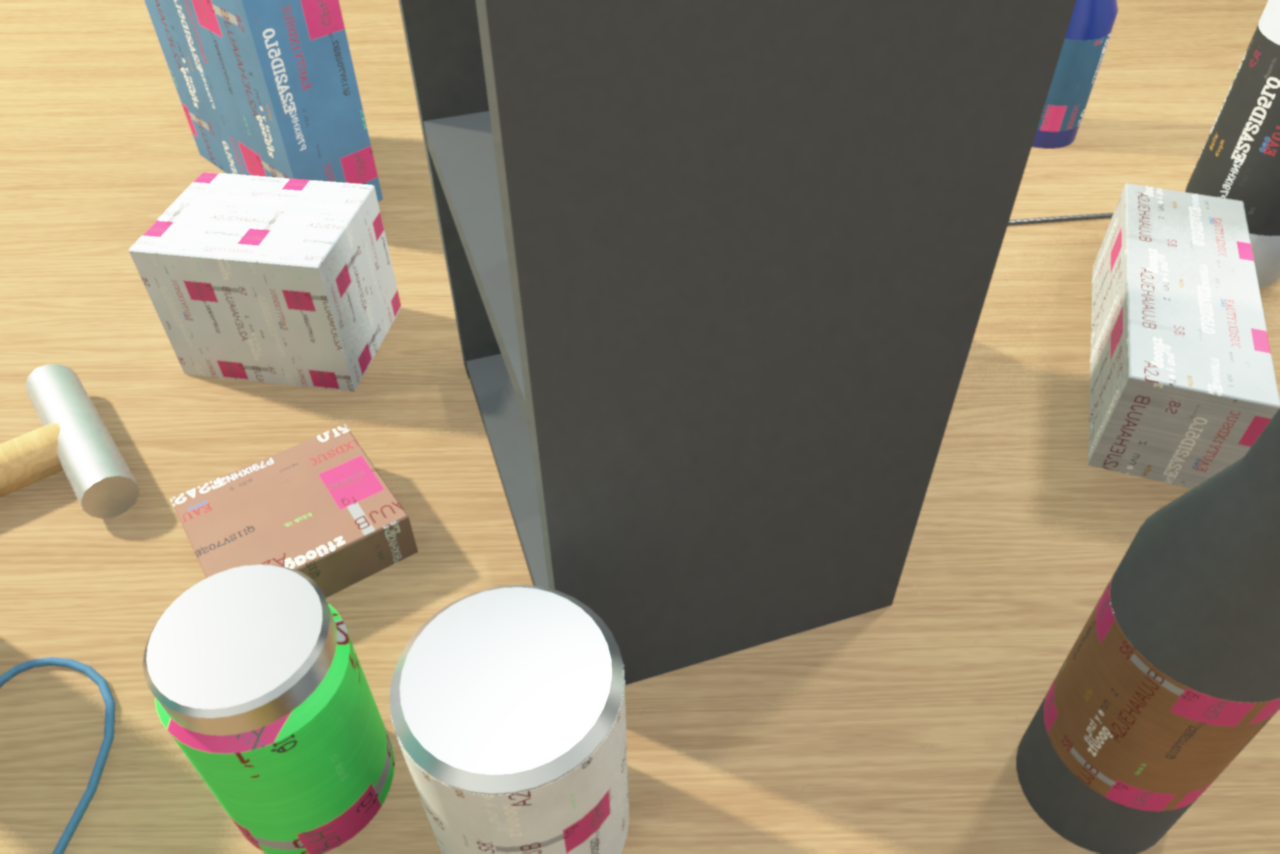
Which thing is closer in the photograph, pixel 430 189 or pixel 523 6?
pixel 523 6

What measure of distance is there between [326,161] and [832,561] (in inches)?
18.13

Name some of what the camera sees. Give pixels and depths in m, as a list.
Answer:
- jar [272,707]: 0.298 m

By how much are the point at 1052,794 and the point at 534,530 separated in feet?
0.818

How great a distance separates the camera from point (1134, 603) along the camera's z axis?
295mm

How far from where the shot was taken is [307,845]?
355 millimetres

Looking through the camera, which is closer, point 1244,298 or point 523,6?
point 523,6

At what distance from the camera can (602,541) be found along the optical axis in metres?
0.346

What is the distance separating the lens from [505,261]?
36.9 centimetres

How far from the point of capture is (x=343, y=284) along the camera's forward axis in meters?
0.528

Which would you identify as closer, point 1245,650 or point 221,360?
point 1245,650

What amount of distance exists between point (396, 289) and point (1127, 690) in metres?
0.463

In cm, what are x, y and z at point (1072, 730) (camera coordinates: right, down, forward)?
(15.5, 10.9, 34.1)

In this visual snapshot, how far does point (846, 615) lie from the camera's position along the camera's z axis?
1.447 feet

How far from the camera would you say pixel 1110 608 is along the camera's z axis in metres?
0.310

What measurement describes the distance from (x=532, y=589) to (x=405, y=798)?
12.7cm

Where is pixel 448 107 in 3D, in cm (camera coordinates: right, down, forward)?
(-9.1, -15.1, 45.1)

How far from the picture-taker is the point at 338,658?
0.324m
